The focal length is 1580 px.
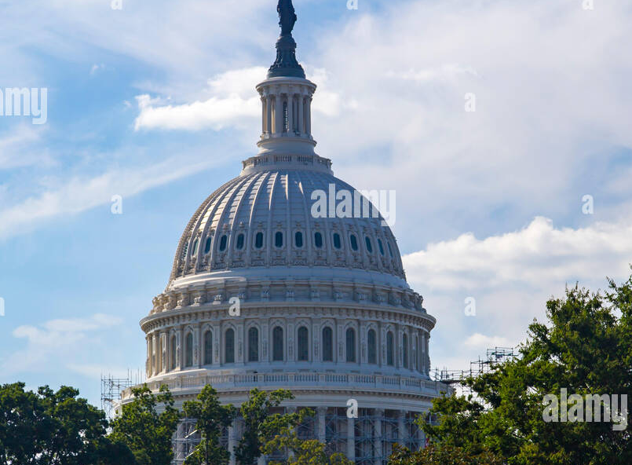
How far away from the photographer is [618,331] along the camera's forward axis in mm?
72106

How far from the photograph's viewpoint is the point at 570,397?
68.7 metres

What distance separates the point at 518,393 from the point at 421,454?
6.94 m

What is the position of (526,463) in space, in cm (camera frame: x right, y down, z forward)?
(922, 1010, 6912)

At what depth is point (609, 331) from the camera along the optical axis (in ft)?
234

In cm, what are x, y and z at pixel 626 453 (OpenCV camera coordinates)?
(1304, 929, 6622)

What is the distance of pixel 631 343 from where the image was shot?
238 feet

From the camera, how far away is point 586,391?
68.6 m

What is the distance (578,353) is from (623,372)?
234 centimetres

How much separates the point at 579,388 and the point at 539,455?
12.0 ft

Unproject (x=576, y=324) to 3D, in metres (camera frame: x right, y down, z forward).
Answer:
(11.84, 4.19, 71.65)

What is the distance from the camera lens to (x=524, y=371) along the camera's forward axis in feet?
238

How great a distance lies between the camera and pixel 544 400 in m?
70.1

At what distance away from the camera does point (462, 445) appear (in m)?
76.4

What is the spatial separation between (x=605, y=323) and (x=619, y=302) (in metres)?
3.63

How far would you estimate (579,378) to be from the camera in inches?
2752
